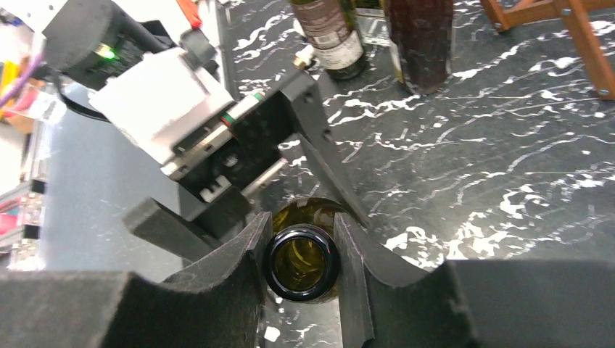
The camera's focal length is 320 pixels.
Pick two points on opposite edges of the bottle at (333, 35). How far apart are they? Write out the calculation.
Physical size ≈ 6.4 cm
Endpoints: (310, 42), (356, 29)
Apparent size = sqrt((356 - 310)^2 + (42 - 29)^2) = 48 px
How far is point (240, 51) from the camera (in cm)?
62.0
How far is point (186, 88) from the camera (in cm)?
14.6
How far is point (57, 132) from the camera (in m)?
0.784
